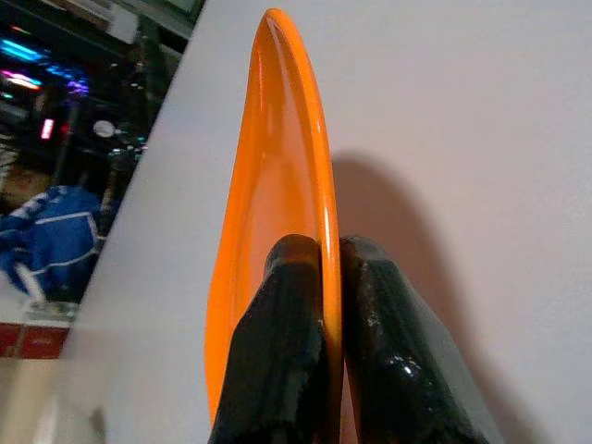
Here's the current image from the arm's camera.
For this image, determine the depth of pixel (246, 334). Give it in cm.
~6.4 cm
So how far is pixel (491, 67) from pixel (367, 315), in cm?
~12.4 cm
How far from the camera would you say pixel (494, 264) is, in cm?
~12.0 cm
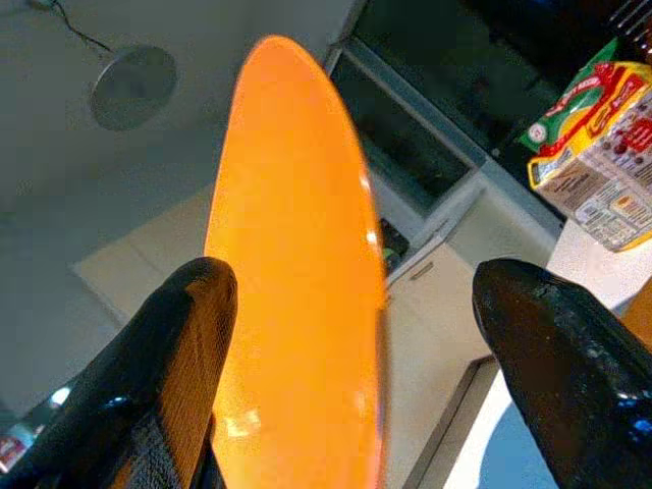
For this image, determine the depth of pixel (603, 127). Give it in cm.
~40.7 cm
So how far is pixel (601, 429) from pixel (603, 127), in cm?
~44.2 cm
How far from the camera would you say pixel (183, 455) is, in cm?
~6.9 cm
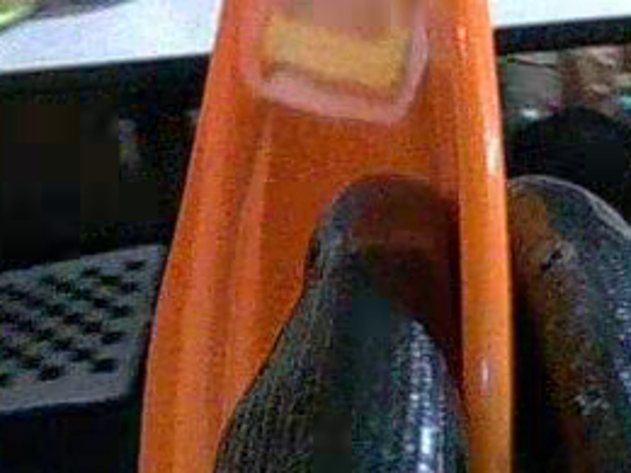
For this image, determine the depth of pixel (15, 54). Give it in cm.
~78.3 cm
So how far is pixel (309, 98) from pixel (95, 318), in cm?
~111.4 cm
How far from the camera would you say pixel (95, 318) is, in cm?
~125.3 cm
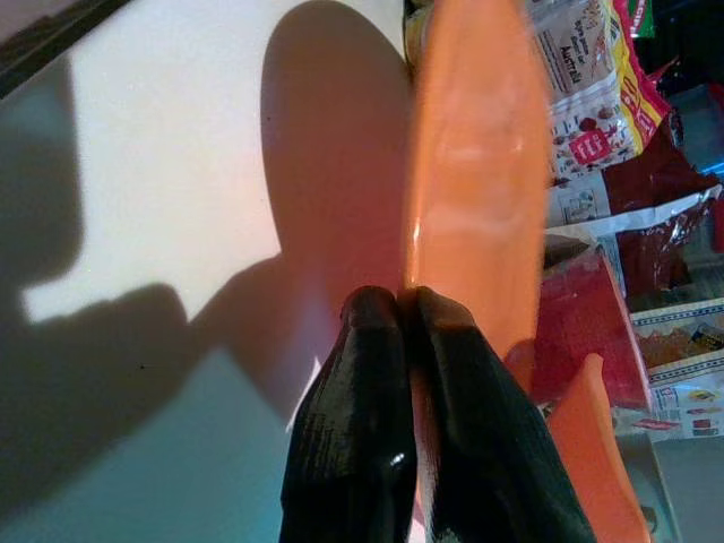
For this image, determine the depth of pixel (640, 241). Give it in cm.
~36.9 cm
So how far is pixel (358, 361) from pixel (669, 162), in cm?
~38.0 cm
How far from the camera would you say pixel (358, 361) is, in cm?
~6.8 cm
